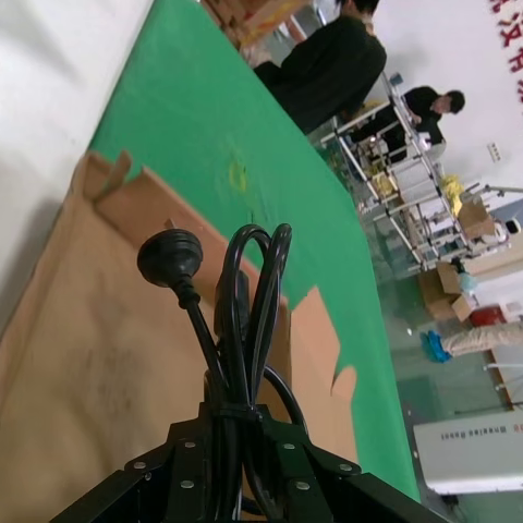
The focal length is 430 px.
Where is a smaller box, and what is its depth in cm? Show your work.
Position in the image: (446, 302)
Opposite edges: (433, 269), (452, 317)
Apparent span = √((452 − 433)² + (317 − 269)²) = 52 px
Physical span ≈ 59.8 cm
Depth = focal length × physical span ÷ apparent span = 430 × 59.8 ÷ 52 = 494.5 cm
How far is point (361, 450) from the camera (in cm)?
49.1
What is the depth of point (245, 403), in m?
0.141
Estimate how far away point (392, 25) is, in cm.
451.0
